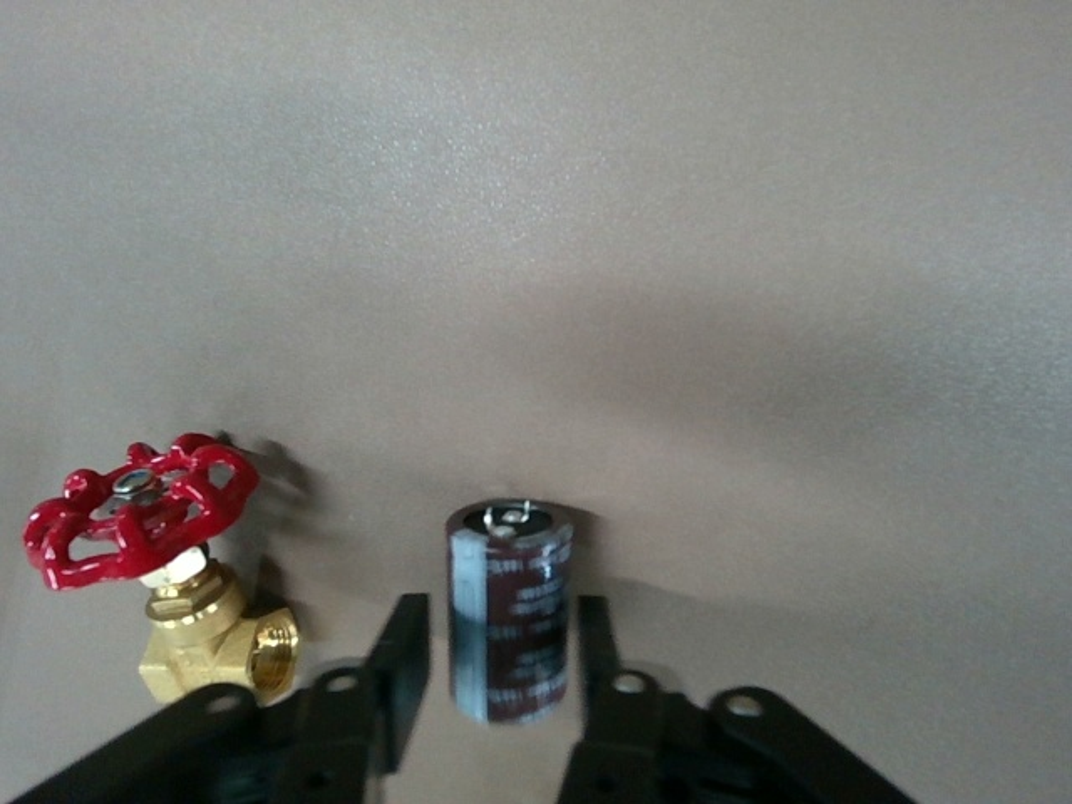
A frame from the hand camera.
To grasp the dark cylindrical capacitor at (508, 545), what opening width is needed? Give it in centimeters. Around 3 cm
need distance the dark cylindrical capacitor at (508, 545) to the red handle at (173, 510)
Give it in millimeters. Around 79 mm
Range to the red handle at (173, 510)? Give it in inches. Around 6 in
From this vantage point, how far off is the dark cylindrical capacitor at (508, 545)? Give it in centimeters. Around 14 cm
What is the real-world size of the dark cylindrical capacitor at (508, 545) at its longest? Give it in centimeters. Around 5 cm
